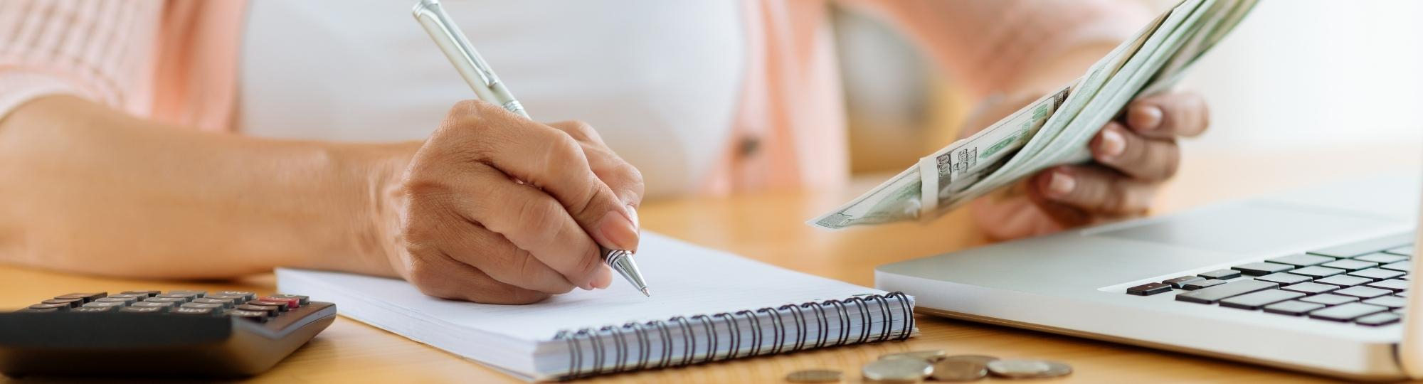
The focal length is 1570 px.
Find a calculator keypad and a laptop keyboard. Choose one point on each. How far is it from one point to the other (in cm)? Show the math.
Calculator keypad: at (176, 304), depth: about 58.4 cm
Laptop keyboard: at (1309, 281), depth: about 62.7 cm
Difference across the image: about 43.7 cm
Depth difference = 62.7 - 58.4 = 4.3 cm
Distance = sqrt(difference across the image^2 + depth difference^2) = sqrt(43.7^2 + 4.3^2) = 43.9 cm
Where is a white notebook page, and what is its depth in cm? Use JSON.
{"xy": [615, 304], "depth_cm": 63.4}
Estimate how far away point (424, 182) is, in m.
0.643
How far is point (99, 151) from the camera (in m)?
0.830
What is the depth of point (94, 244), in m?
0.822
